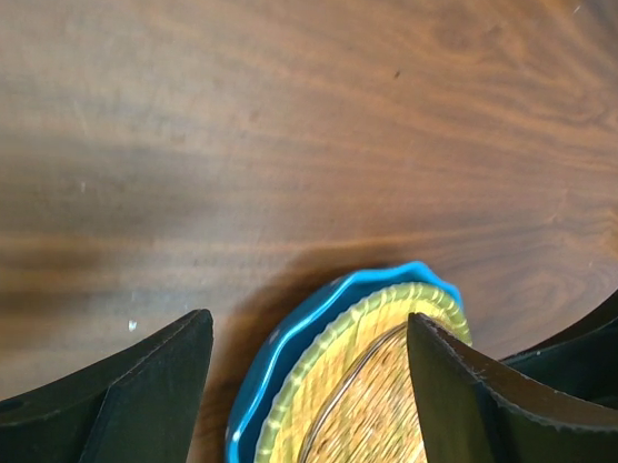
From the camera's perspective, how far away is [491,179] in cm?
32.9

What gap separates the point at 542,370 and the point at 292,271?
0.19 metres

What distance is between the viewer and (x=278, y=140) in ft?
0.70

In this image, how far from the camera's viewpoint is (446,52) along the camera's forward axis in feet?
0.89

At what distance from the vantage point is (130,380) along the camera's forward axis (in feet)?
0.29

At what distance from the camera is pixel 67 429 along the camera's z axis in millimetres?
67

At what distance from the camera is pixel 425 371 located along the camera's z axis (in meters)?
0.12

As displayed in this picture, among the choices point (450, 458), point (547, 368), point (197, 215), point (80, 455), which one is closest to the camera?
point (80, 455)

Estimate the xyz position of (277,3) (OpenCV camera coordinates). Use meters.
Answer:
(-0.014, -0.103, 0.199)

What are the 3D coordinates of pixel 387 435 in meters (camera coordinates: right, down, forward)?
(0.051, 0.133, 0.274)

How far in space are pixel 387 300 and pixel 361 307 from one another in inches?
0.72

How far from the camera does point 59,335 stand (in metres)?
0.17

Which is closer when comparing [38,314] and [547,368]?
[38,314]

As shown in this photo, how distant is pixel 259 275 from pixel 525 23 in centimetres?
27.5

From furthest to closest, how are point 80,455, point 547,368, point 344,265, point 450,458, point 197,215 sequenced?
point 547,368
point 344,265
point 197,215
point 450,458
point 80,455

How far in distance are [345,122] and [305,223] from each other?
0.192 ft

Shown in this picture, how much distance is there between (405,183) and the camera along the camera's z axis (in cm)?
27.1

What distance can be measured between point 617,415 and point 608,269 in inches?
22.78

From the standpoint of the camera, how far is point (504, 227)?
35.4 cm

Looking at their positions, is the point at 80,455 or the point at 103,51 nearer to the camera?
the point at 80,455

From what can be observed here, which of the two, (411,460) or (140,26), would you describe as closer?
(140,26)

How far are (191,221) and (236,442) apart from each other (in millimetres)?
103

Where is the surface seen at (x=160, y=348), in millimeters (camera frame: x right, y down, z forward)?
(-36, 28, 106)
